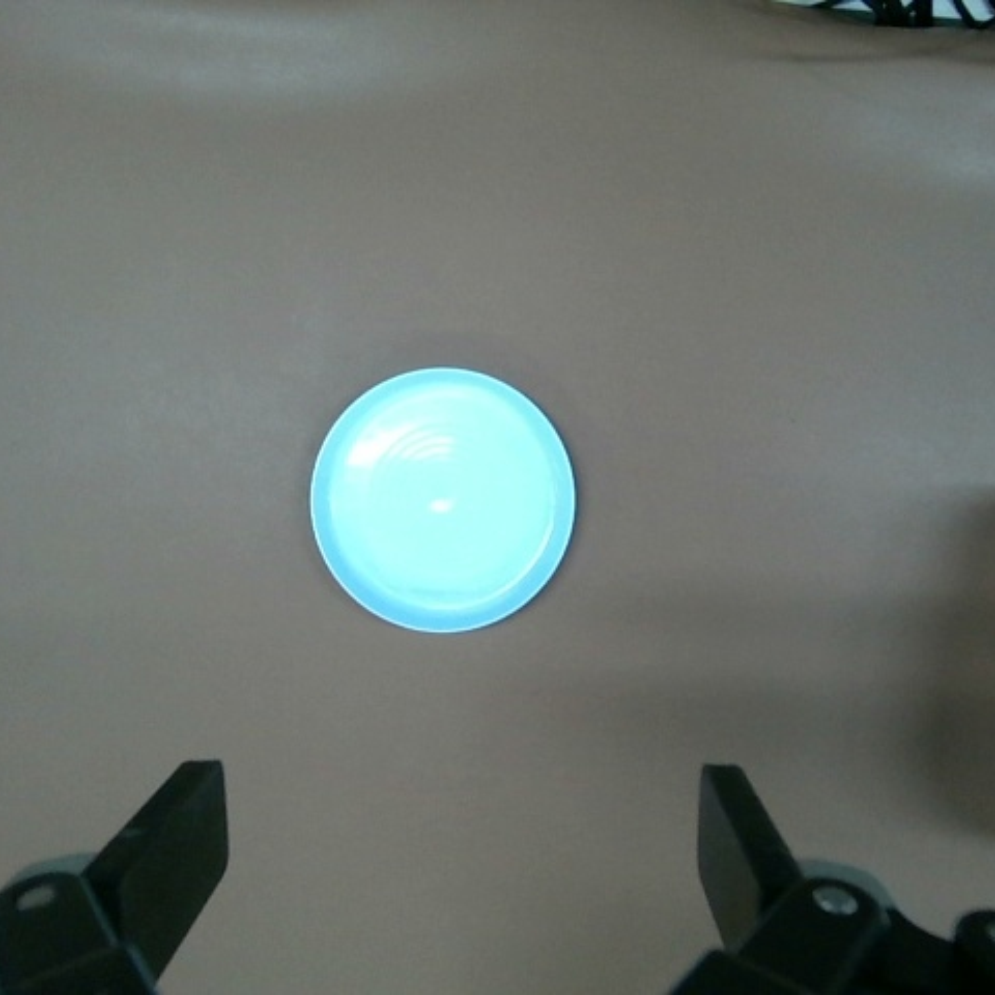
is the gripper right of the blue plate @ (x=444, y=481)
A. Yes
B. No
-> A. Yes
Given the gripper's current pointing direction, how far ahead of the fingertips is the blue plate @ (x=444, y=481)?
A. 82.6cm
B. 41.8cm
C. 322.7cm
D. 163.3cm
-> B. 41.8cm
